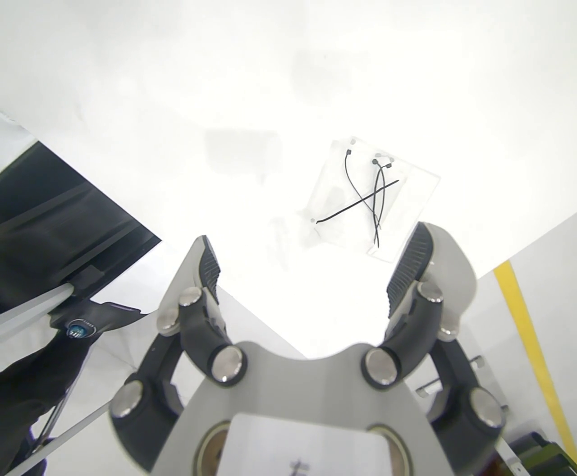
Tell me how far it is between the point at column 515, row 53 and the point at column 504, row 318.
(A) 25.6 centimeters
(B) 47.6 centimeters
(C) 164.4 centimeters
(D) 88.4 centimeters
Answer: (C)
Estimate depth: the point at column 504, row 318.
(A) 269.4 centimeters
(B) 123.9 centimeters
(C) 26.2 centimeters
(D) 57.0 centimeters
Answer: (B)
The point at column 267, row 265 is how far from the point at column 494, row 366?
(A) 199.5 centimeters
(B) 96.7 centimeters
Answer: (A)
